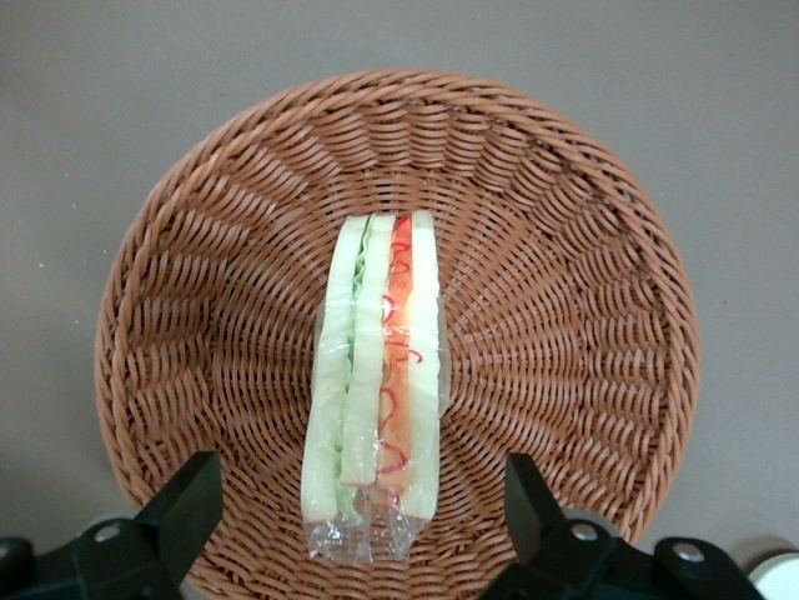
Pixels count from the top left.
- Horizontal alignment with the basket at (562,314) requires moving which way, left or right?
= right
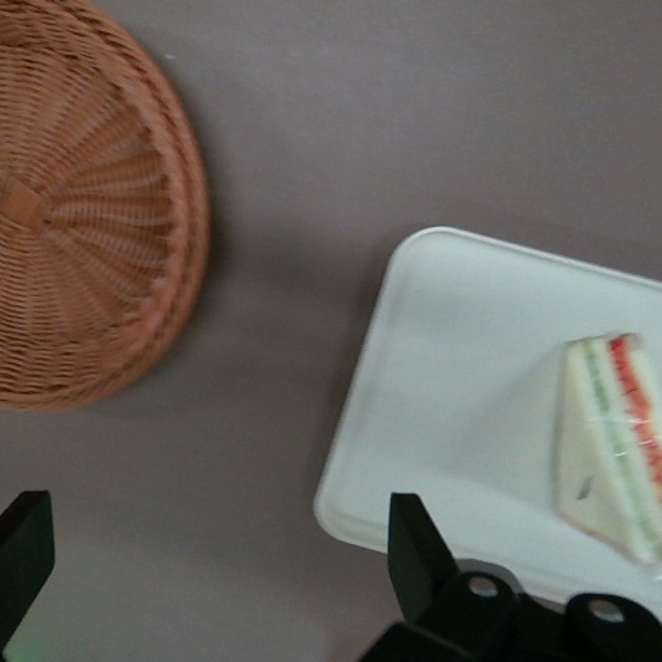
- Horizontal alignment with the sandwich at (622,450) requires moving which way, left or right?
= right
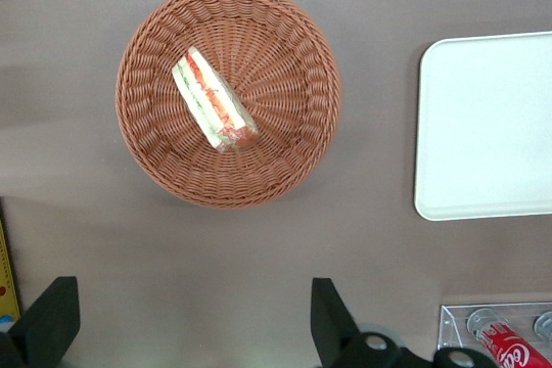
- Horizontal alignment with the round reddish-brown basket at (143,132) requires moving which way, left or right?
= left
